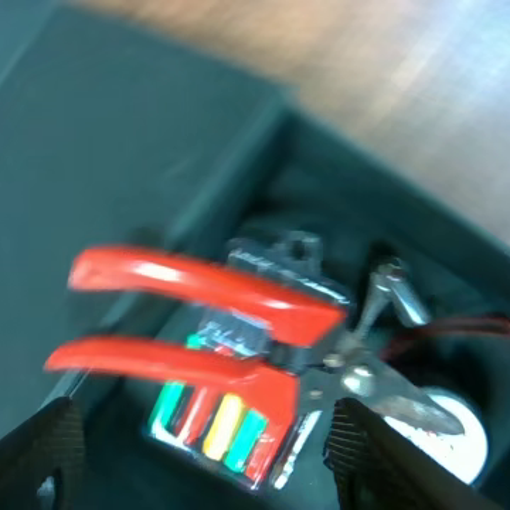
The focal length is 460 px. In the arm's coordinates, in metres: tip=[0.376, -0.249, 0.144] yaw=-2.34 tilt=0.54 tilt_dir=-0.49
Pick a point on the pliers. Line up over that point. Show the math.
Pliers: at (320, 367)
Where the gripper would land: (241, 361)
Offset right in the image: about 0.028 m
Offset up in the image: about -0.002 m
Image right, in the arm's axes = (cos(yaw), sin(yaw)) = (cos(-2.34), sin(-2.34)) = (-0.696, -0.718)
Image up, in the arm's axes = (-sin(yaw), cos(yaw)) = (0.718, -0.696)
Move = offset right * image right + offset up * image up = 0.028 * (-0.696, -0.718) + (-0.002) * (0.718, -0.696) = (-0.021, -0.019) m
New position = tip + move = (0.376, -0.249) + (-0.021, -0.019) = (0.355, -0.268) m
Distance to move = sqrt((-0.021)^2 + (-0.019)^2) = 0.028 m
Lined up already (within 0.02 m)? 0.028 >= 0.02, so no
